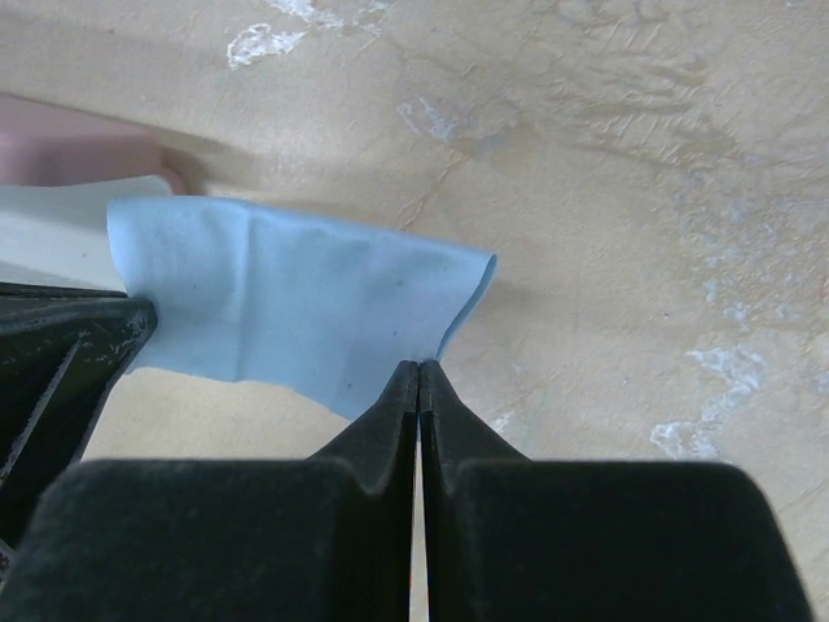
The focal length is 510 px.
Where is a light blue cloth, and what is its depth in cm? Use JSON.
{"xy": [306, 303], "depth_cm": 17.1}
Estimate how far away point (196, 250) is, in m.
0.169
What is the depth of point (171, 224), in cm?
16.7
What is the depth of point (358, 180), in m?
0.211
